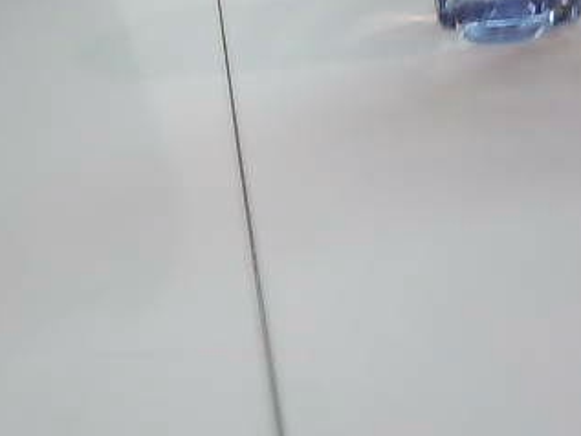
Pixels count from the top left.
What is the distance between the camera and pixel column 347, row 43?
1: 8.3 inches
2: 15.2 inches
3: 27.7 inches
2: 15.2 inches
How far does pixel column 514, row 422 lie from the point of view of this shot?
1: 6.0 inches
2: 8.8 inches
2: 8.8 inches
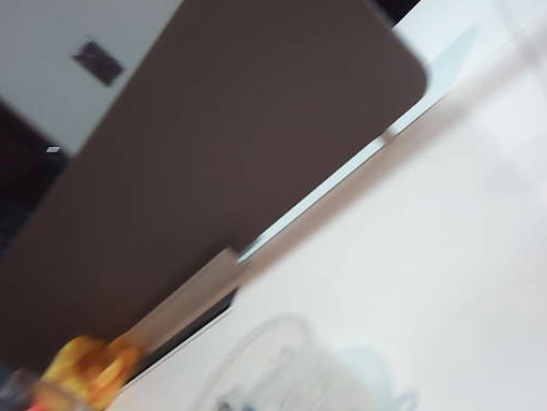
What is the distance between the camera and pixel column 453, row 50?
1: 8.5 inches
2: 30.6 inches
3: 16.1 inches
2: 30.6 inches
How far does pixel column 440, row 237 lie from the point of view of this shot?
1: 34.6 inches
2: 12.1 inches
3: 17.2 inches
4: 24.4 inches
3: 17.2 inches
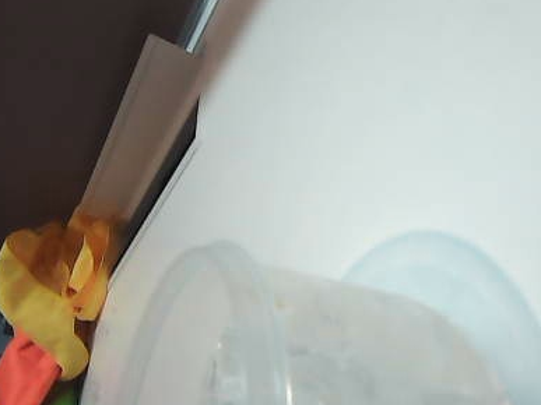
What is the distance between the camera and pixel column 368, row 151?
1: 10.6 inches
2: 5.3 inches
1: 10.6 inches
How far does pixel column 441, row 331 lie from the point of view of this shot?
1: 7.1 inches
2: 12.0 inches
1: 7.1 inches
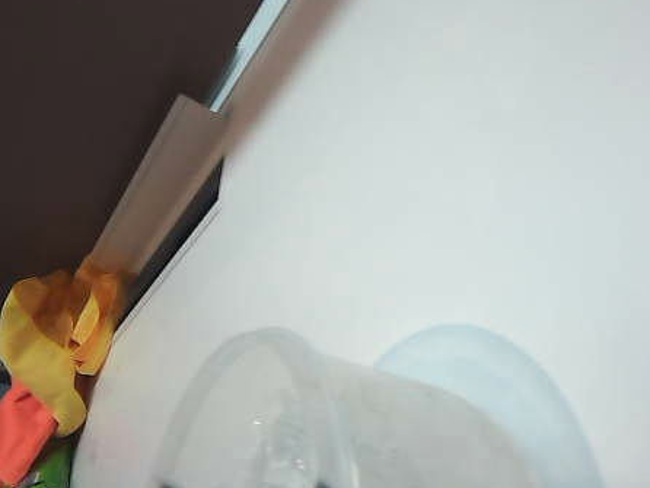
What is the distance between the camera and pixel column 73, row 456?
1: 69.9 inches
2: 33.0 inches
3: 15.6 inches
2: 33.0 inches
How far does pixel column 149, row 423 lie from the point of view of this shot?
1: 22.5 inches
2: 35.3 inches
1: 22.5 inches
